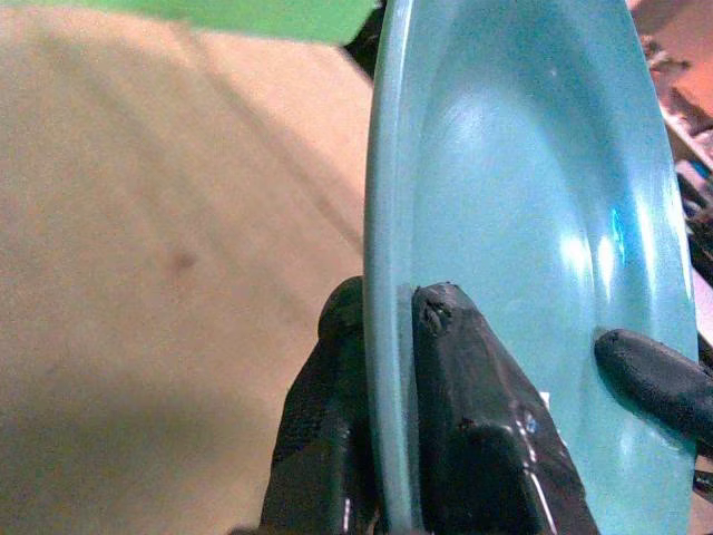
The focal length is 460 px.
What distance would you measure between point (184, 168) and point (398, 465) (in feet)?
0.703

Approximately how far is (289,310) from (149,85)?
0.152 meters

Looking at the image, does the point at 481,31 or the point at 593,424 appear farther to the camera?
the point at 593,424

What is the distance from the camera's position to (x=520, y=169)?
0.144 metres

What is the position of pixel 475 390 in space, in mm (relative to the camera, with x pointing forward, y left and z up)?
(62, -16, -17)

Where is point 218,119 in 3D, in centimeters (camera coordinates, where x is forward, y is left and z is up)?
(27.5, 8.7, 9.1)

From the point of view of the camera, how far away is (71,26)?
0.237m

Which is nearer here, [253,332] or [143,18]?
[253,332]

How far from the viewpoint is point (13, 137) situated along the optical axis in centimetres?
18.1

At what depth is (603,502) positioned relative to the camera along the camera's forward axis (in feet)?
0.512

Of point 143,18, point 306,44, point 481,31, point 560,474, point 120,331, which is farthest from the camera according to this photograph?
point 306,44

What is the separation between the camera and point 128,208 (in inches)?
7.82

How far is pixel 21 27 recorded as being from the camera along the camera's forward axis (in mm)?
215

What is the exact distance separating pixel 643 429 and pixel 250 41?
1.184ft

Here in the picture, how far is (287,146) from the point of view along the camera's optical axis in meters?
0.307

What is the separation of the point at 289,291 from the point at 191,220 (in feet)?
0.194

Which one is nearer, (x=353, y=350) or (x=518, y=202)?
(x=353, y=350)

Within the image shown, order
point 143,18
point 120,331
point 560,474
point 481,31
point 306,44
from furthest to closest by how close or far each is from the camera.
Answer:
point 306,44 → point 143,18 → point 120,331 → point 481,31 → point 560,474

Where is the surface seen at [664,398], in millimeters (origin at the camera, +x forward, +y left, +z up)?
(170, -115, -49)

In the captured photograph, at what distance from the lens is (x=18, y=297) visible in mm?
150

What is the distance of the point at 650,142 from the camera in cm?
18.8

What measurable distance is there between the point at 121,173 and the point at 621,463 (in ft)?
0.786

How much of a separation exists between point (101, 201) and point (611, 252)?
219 millimetres
